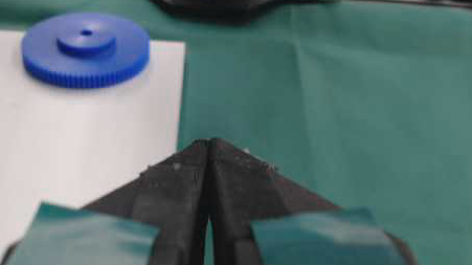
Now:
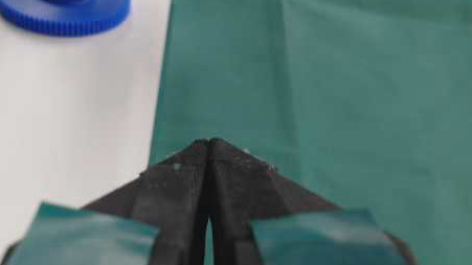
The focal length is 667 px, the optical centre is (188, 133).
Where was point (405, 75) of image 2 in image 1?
[426, 120]
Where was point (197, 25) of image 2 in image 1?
[211, 83]
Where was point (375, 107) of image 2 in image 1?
[397, 157]
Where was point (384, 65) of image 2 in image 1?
[404, 110]
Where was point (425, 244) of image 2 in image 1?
out of view
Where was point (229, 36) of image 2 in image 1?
[244, 92]
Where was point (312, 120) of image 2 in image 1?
[332, 178]
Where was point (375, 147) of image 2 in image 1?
[399, 202]
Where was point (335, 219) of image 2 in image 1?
on the gripper
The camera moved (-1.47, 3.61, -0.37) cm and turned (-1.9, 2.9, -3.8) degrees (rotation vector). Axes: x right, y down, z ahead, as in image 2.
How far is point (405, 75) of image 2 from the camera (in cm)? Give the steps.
Match in image 1: (426, 120)
Lens distortion: small
Without the rotation = (426, 120) rotated by (1.9, -2.9, 3.8) degrees = (390, 113)
Disparity in y = 113 - 75 = 38 px
Pixels from centre = 113 - 133 = -20 px
Depth = (focal length · move down - pixels from centre · move ahead) / disparity = (667 · 3.61 - (-20) · (-0.37)) / 38 = (2407.87 - 7.4) / 38 = 2400.47 / 38 = 63.2 cm
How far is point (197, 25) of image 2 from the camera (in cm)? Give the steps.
Match in image 1: (211, 83)
Lens distortion: small
Without the rotation = (211, 83) rotated by (1.9, -2.9, 3.8) degrees = (181, 61)
Disparity in y = 61 - 25 = 36 px
Pixels from centre = 61 - 133 = -72 px
Depth = (focal length · move down - pixels from centre · move ahead) / disparity = (667 · 3.61 - (-72) · (-0.37)) / 36 = (2407.87 - 26.64) / 36 = 2381.23 / 36 = 66.1 cm
